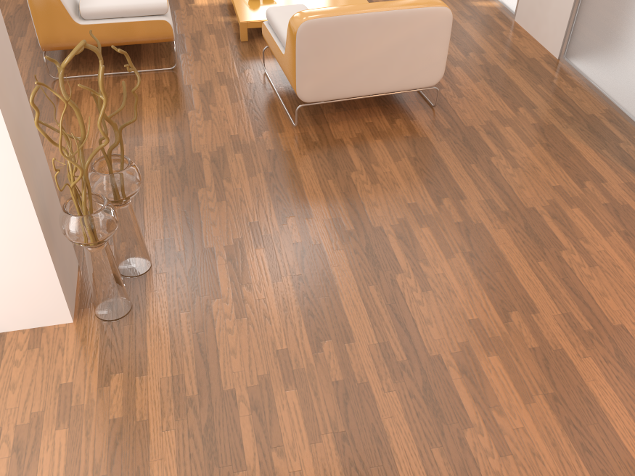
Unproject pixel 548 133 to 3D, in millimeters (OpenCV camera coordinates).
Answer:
(1357, -612, 3768)

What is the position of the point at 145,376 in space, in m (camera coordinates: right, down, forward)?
(-0.64, 0.52, 2.40)

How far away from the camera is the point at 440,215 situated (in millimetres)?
3164

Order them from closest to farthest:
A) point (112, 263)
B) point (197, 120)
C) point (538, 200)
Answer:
point (112, 263)
point (538, 200)
point (197, 120)

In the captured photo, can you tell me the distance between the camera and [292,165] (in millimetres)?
3469

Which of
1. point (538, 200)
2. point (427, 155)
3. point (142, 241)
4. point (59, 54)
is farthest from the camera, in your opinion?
point (59, 54)

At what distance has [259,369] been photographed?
243 cm

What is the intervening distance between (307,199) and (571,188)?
54.7 inches

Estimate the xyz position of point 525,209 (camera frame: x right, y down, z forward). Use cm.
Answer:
(104, -14, 321)

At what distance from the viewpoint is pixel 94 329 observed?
8.42 feet

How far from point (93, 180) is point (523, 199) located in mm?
2073

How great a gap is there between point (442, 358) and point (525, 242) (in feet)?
2.81

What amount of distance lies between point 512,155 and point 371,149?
2.58ft

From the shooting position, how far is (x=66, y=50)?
4.48m

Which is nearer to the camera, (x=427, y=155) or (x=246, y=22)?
(x=427, y=155)

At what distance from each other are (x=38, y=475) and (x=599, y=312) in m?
2.22

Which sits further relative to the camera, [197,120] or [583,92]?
[583,92]

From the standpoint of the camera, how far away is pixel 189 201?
10.5 ft

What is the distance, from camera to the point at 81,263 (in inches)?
112

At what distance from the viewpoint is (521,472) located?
2.13 metres

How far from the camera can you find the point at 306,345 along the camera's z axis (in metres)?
2.53

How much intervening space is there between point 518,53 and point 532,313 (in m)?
2.58

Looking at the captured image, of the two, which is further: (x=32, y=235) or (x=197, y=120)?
(x=197, y=120)
